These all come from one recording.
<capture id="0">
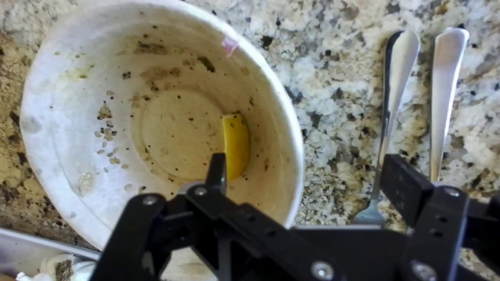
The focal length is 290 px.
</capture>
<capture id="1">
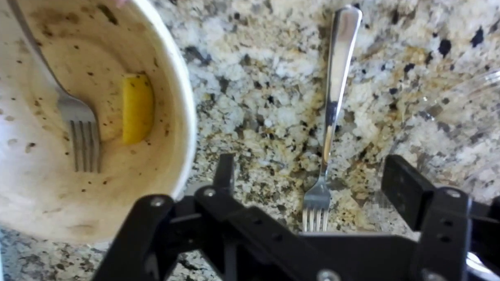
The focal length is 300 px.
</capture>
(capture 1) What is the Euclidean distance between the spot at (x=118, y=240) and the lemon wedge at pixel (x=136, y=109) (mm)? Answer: 156 mm.
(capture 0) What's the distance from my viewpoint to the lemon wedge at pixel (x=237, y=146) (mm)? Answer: 227 mm.
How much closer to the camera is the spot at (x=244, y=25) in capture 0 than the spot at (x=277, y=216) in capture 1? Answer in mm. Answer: 69 mm.
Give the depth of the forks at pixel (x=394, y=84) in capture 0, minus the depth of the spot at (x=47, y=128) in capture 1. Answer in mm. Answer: -52 mm.
